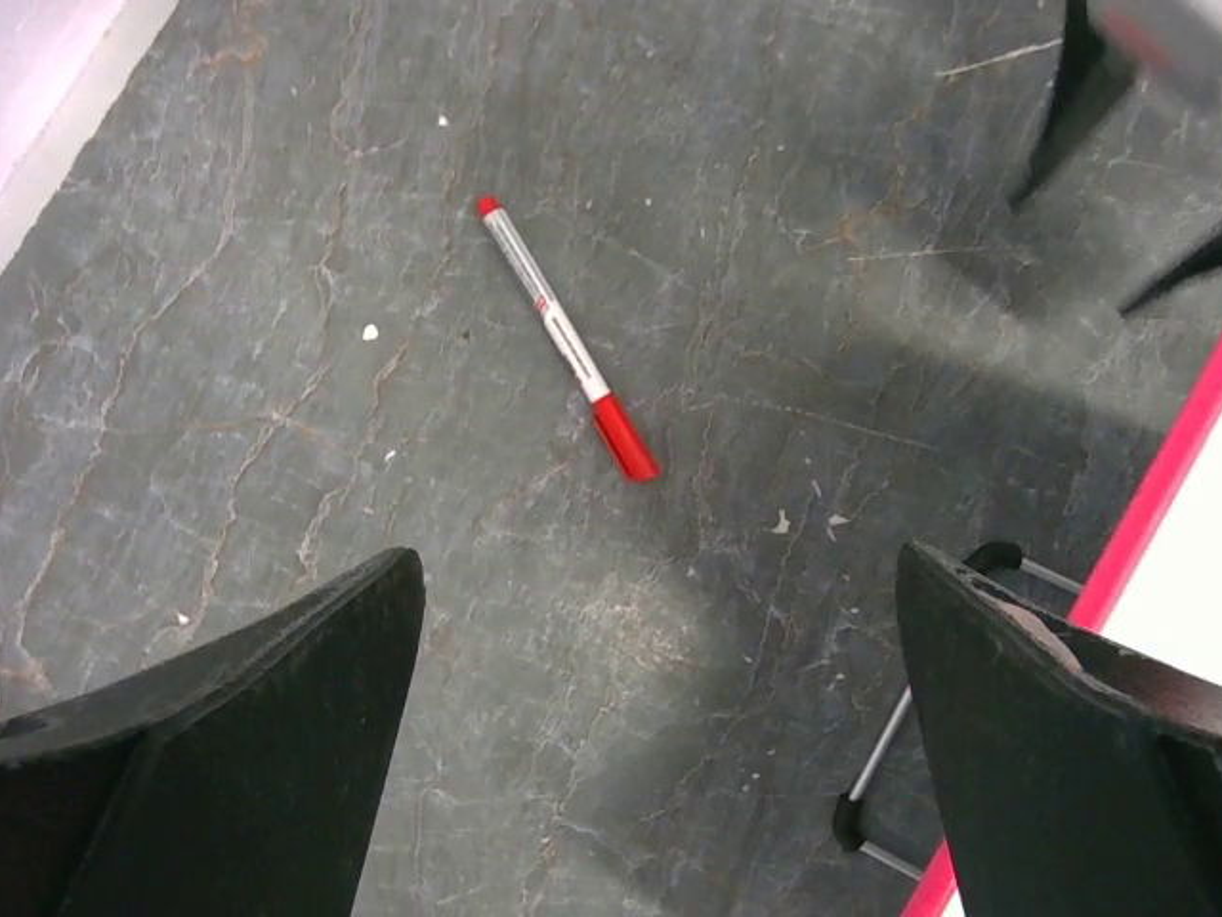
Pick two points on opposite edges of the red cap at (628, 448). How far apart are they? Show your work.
Real size: about 4.1 cm
Edges: (599, 399), (647, 480)
Apparent size = sqrt((647 - 599)^2 + (480 - 399)^2) = 94 px
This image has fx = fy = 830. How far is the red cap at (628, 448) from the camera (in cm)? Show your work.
Distance = focal length * real size / apparent size = 830 * 4.1 / 94 = 36.2 cm
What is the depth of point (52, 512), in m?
0.371
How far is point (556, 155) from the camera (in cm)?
36.2
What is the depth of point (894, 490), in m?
0.374
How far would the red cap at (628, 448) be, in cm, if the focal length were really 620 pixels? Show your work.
Distance = focal length * real size / apparent size = 620 * 4.1 / 94 = 27.0 cm
